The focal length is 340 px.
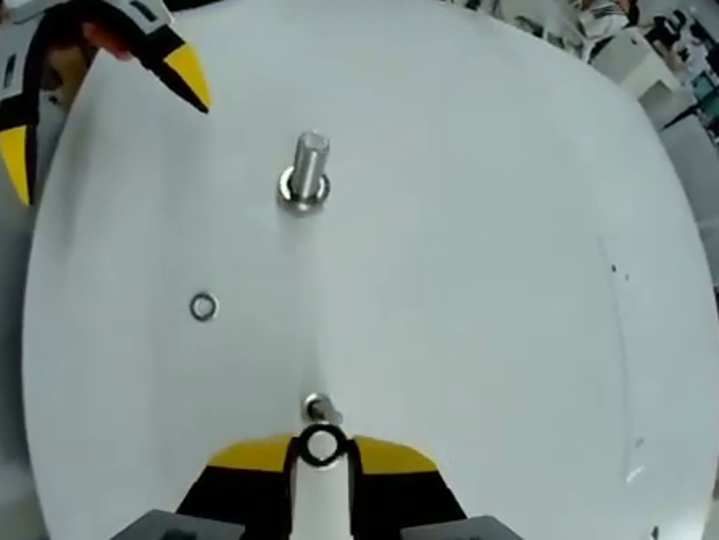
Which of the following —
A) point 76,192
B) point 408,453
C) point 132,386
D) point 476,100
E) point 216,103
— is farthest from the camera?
point 476,100

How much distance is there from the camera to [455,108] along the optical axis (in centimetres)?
33.6

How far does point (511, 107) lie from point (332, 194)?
292 mm

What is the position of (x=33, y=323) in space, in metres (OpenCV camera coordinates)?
(-0.238, 0.036, 0.163)

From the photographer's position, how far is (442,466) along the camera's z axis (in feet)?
0.71

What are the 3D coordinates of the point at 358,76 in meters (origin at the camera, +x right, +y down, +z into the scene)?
(0.006, -0.200, 0.314)

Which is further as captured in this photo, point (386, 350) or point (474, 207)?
point (474, 207)

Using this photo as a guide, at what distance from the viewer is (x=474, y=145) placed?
324 millimetres

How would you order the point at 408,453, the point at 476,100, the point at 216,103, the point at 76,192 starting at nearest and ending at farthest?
the point at 408,453 → the point at 76,192 → the point at 216,103 → the point at 476,100

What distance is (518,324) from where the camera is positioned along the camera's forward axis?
0.27 m

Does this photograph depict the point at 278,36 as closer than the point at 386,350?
No

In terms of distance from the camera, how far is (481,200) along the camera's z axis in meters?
0.30

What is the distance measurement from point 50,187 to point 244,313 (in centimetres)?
21.2

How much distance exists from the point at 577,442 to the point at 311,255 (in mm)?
309

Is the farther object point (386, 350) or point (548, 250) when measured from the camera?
point (548, 250)

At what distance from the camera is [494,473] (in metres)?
0.22

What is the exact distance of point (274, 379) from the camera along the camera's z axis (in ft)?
0.67

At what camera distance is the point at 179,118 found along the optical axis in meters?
0.25

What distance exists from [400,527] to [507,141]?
38.3 cm

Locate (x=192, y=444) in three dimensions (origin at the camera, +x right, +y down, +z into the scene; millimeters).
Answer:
(-103, 111, 177)

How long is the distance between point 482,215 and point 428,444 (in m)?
0.20

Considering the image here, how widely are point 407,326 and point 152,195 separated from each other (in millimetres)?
214

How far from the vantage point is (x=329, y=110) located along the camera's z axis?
0.943ft
